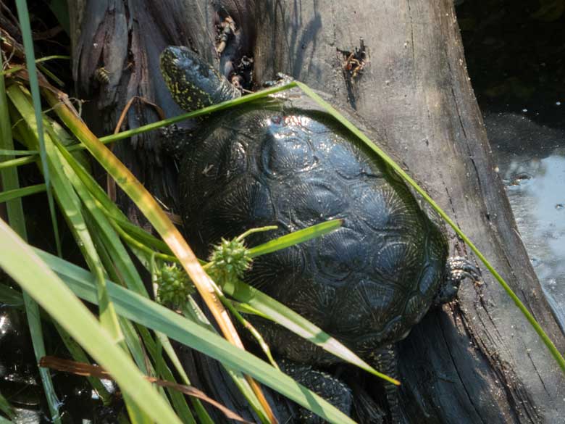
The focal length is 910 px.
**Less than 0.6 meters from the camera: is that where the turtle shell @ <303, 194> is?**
Yes

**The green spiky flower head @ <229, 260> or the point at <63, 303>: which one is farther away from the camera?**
Looks like the green spiky flower head @ <229, 260>.

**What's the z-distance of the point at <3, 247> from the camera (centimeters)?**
Approximately 30.0 centimeters.

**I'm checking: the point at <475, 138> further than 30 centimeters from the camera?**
Yes

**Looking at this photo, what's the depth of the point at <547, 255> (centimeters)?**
Somewhere near 63.0 centimeters.

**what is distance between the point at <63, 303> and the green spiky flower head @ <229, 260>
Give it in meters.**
Best guess: 0.106 meters.

